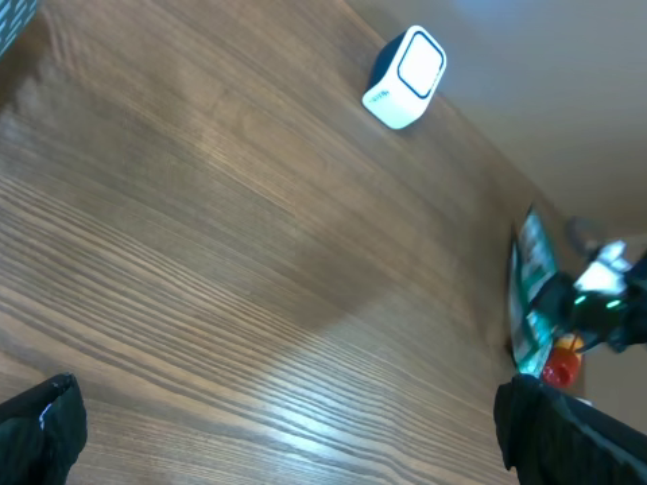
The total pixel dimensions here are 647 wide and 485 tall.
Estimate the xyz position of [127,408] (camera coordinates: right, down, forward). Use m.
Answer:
(-0.181, 0.154, 0.391)

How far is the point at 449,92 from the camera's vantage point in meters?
0.818

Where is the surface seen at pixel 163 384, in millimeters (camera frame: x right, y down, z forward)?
(-156, 139, 416)

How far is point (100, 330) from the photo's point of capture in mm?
388

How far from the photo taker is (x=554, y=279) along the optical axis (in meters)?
0.632

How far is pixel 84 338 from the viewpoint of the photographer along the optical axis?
1.238ft

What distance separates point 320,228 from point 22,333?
350 mm

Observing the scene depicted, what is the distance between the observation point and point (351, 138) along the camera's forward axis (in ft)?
2.123

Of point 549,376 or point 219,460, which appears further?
point 549,376

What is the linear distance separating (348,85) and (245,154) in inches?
9.10

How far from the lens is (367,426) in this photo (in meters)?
0.569

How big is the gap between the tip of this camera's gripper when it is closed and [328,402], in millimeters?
471

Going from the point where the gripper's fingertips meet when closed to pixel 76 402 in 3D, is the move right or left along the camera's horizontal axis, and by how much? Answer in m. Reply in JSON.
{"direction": "left", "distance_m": 0.047}

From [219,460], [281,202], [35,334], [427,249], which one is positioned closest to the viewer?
[35,334]

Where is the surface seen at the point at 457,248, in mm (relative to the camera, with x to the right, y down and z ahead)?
(229, 10, 768)

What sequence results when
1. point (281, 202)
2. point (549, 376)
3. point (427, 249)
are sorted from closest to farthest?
point (281, 202) < point (427, 249) < point (549, 376)

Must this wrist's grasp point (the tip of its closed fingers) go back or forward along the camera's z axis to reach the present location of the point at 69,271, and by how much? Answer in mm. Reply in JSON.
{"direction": "forward", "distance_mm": 285}

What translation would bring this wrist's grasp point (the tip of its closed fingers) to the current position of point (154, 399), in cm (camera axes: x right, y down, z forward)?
(-15.5, 11.6, 31.2)

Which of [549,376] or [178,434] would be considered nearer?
[178,434]

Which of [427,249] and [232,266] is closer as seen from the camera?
[232,266]

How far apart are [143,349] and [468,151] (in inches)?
26.83

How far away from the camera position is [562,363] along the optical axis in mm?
860

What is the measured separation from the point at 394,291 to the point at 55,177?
455 mm

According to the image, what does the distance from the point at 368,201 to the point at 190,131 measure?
27.8cm

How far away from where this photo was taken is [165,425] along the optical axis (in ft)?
1.343

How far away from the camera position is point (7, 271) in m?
0.349

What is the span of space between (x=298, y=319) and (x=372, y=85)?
0.369m
